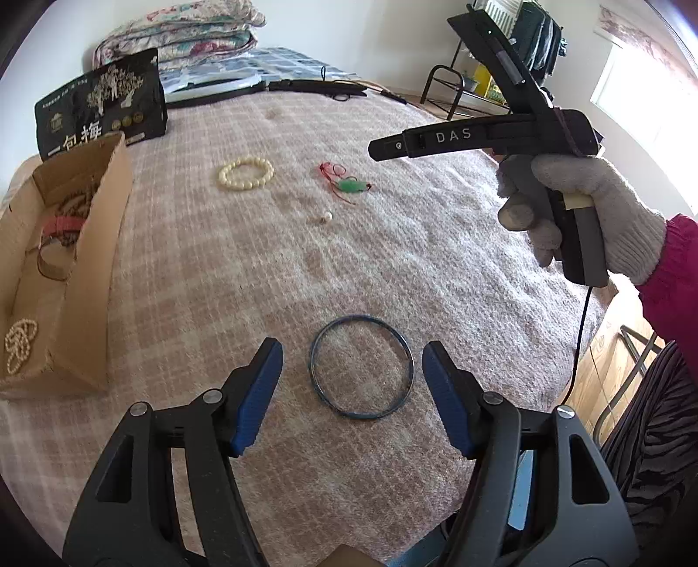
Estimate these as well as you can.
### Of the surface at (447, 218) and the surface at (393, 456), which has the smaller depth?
the surface at (393, 456)

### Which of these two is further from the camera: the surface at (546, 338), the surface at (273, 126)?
the surface at (273, 126)

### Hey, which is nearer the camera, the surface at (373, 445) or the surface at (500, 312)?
the surface at (373, 445)

